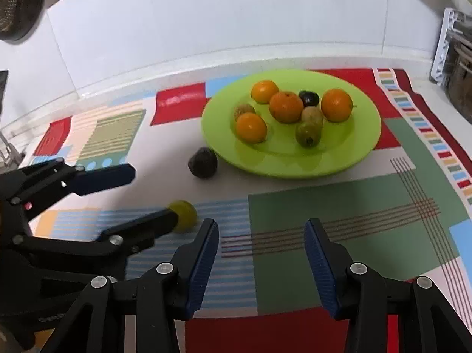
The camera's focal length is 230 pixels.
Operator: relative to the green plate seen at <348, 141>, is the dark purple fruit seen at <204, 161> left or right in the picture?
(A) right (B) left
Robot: (B) left
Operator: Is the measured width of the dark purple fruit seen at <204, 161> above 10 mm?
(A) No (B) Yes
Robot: (B) Yes
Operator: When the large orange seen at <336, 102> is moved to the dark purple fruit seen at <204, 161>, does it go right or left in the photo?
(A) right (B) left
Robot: (B) left
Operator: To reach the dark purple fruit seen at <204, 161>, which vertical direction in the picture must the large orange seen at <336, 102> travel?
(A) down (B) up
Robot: (A) down
